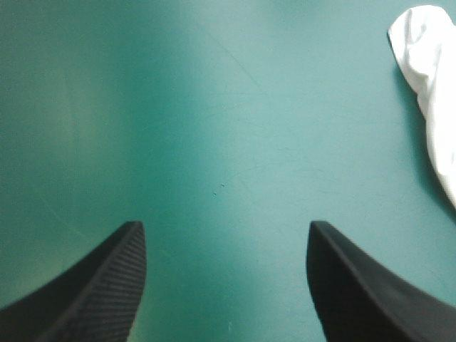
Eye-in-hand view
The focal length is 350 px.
### my fingertips and the cloth at pixel (422, 35): how far apart (cm)? Tell me briefly.
Something like 44.0 cm.

